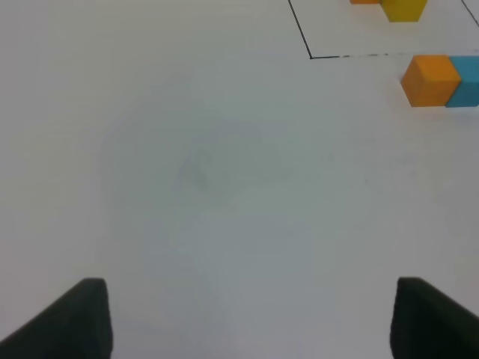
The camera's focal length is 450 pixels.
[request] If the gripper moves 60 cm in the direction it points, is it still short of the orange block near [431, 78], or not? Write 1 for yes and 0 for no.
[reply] 0
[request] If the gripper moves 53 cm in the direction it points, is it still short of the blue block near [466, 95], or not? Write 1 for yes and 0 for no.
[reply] 0
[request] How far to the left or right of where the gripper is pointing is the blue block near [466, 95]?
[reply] 23.5 cm to the right
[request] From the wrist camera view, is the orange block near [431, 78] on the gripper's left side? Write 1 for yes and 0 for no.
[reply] 0
